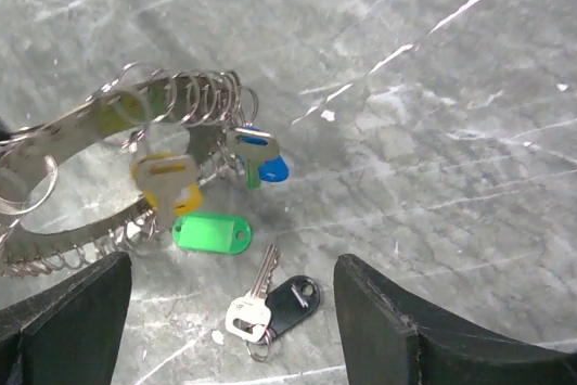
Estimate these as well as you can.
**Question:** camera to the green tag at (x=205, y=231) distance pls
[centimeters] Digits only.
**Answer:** 27.7

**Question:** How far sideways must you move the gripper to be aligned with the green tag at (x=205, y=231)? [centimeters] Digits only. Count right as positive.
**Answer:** -2.1

